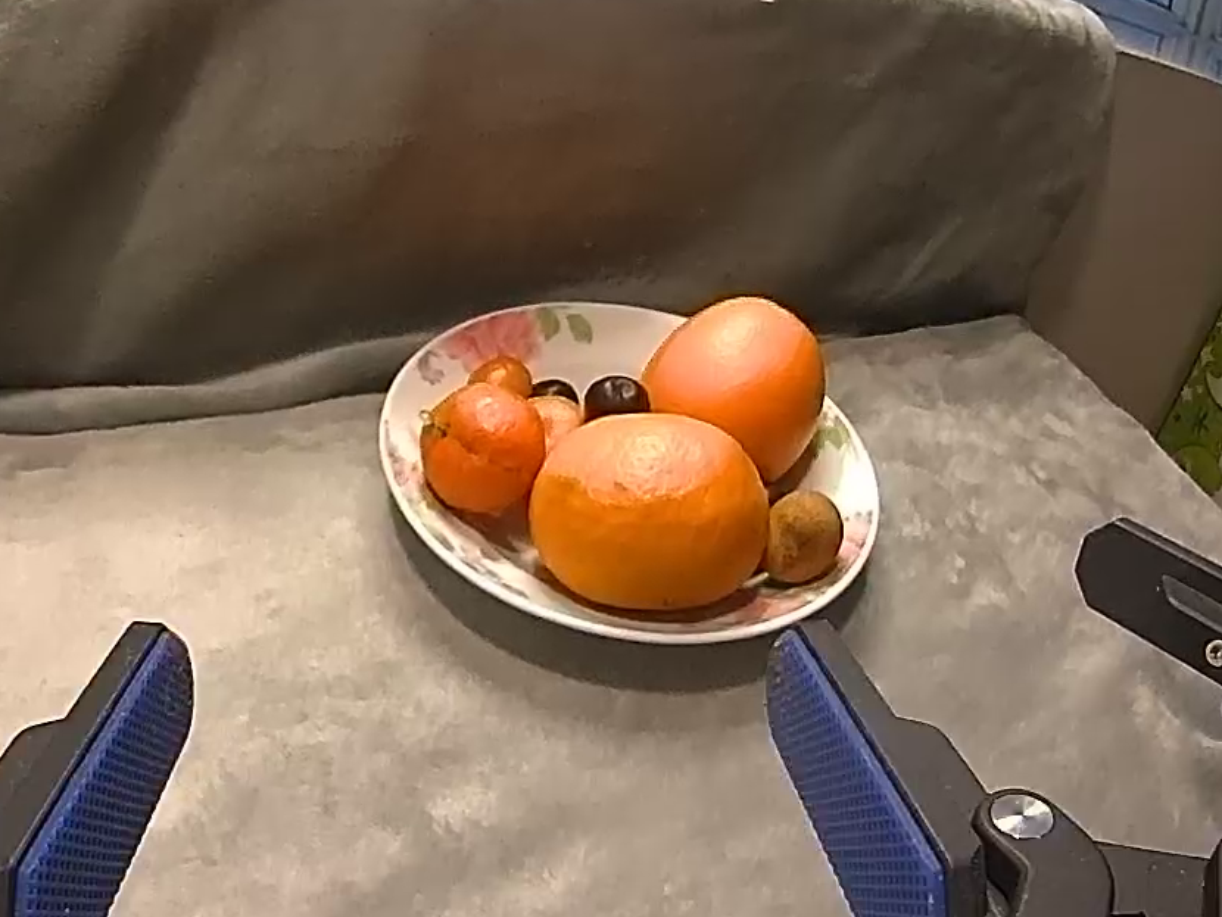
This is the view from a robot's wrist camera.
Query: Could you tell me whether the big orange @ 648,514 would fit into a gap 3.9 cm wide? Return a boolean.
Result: False
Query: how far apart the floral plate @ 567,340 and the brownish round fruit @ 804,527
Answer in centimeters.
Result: About 14.2 cm
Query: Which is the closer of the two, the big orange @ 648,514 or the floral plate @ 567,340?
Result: The big orange
